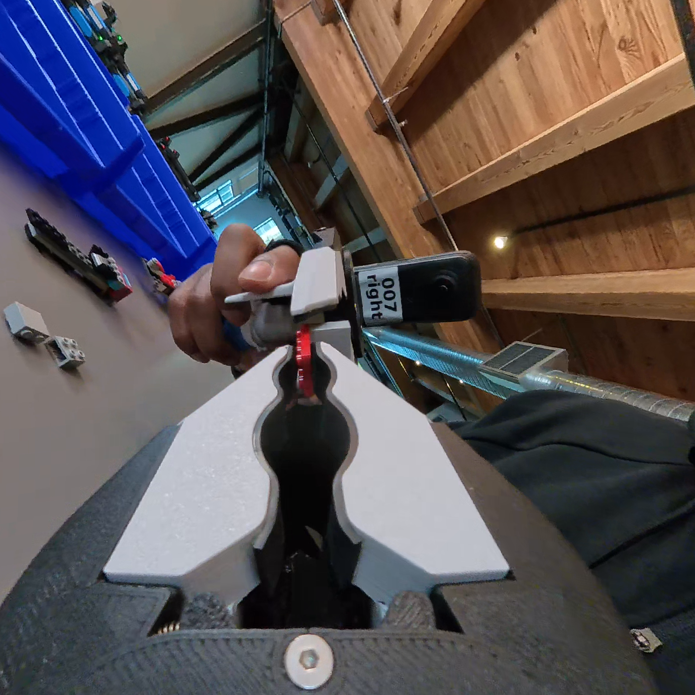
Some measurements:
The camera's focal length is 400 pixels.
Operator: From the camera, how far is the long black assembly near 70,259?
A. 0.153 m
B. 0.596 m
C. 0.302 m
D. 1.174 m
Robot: C. 0.302 m
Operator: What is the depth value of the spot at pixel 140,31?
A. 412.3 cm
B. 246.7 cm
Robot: A. 412.3 cm
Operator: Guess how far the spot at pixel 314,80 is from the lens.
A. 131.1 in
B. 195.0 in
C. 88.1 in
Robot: B. 195.0 in
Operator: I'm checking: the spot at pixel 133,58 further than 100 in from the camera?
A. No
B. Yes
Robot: B. Yes
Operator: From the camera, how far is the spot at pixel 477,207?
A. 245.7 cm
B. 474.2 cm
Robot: B. 474.2 cm
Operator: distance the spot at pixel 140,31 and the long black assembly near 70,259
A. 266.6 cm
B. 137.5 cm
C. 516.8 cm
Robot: C. 516.8 cm
